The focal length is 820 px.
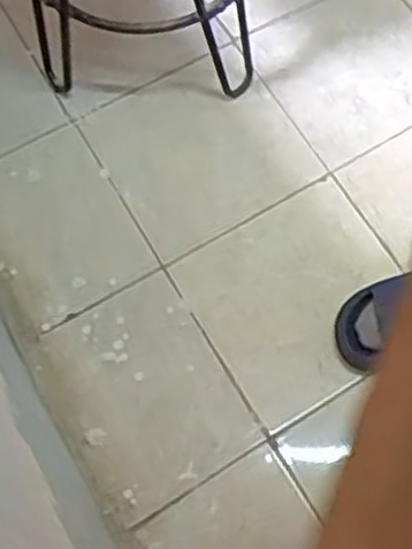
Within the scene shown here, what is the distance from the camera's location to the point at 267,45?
1.383 metres

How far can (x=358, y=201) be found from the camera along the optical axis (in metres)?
1.237

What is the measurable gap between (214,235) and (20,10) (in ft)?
1.825

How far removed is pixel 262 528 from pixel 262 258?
38.3 cm

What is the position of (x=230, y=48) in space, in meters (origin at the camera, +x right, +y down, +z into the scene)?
(0.042, -0.380, 1.373)

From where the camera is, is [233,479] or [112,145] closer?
[233,479]

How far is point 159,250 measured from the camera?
4.200ft

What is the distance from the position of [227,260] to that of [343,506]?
95.6 cm

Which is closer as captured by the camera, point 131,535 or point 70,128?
point 131,535

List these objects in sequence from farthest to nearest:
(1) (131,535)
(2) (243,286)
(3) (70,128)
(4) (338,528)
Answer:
(3) (70,128)
(2) (243,286)
(1) (131,535)
(4) (338,528)

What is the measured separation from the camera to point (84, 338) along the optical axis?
1.240 metres

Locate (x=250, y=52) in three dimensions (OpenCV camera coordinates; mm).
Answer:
(74, -370, 1352)

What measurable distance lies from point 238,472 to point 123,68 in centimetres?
68.5

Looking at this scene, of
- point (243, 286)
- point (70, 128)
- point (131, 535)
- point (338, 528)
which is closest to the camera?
point (338, 528)

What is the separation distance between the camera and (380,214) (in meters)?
1.221

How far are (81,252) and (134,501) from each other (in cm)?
39.2

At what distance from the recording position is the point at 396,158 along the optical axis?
1.241 metres

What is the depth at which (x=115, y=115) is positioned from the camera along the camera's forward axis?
1353 millimetres

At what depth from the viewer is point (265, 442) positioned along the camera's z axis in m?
1.156

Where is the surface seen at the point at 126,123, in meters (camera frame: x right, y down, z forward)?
(-0.127, -0.245, 1.350)

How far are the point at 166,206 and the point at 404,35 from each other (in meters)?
0.486

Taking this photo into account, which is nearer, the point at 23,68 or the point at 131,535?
the point at 131,535

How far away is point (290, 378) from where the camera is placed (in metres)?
1.178
